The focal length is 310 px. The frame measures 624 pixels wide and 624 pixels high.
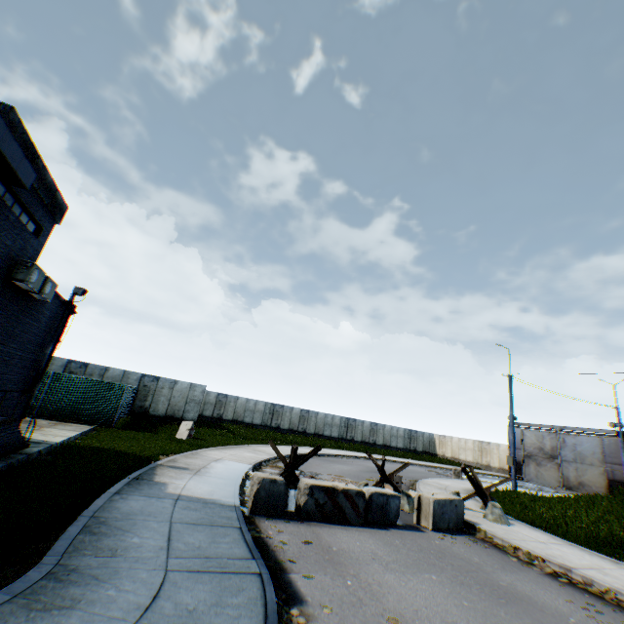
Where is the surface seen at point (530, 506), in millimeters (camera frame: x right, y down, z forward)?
(9805, 8714, 13977)

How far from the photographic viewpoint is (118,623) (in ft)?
10.4

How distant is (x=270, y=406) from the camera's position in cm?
3975

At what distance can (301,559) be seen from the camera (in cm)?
582

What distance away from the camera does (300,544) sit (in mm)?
6488

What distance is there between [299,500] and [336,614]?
4.26m

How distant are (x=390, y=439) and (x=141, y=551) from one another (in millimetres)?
45729

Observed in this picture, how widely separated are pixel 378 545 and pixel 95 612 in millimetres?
5957

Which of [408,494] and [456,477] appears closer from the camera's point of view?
[408,494]

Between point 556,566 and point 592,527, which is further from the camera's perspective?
point 592,527

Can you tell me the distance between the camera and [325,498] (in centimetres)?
841

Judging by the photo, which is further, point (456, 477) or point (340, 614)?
point (456, 477)

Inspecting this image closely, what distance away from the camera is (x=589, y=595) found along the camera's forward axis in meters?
6.54

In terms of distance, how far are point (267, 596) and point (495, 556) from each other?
6976 millimetres

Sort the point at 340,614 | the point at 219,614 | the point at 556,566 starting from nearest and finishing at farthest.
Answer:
1. the point at 219,614
2. the point at 340,614
3. the point at 556,566

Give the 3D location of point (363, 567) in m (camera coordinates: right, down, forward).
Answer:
(0.97, 4.85, 5.92)

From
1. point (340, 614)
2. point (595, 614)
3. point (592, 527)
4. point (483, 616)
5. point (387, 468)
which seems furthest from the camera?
point (387, 468)

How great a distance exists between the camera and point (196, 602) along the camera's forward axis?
3.72m

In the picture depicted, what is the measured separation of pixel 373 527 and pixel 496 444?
3932 cm

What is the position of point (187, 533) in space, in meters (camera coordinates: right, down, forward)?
(-2.21, 3.94, 5.54)

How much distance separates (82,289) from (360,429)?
39747 millimetres

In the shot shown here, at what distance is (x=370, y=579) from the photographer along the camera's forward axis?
550 centimetres

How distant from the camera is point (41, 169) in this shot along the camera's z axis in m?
7.76
